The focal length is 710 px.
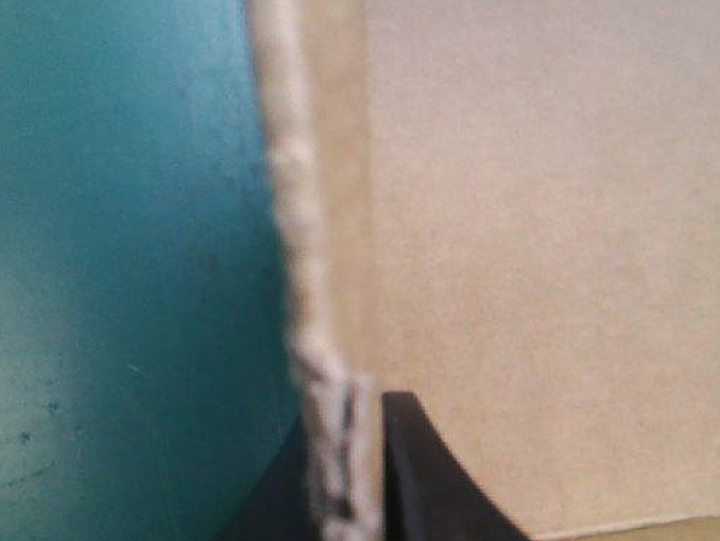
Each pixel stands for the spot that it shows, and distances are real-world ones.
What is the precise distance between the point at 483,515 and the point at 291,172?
0.171 m

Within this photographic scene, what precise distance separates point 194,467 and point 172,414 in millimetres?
20

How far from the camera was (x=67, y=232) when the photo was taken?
9.25 inches

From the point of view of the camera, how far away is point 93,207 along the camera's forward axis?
9.26 inches

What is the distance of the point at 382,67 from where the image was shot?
242 millimetres

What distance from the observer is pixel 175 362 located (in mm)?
241

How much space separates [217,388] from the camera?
244 mm

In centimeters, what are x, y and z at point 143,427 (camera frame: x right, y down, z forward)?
(-7.3, 5.3, 24.2)

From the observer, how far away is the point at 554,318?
0.255 metres

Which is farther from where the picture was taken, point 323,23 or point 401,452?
point 323,23

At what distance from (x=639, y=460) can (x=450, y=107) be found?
5.64 inches

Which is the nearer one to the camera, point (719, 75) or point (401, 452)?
point (401, 452)

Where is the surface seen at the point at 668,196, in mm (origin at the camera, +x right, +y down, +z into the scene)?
(109, -26, 254)

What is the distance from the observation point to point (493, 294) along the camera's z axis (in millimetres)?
252

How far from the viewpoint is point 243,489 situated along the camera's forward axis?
0.247 metres

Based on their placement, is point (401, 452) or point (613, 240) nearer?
point (401, 452)

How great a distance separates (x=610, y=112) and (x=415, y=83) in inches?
2.73

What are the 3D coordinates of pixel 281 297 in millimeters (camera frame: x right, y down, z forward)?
(-27, 9, 243)

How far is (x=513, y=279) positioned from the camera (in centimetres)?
25.3

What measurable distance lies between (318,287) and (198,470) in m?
0.075

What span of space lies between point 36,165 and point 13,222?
0.065 feet
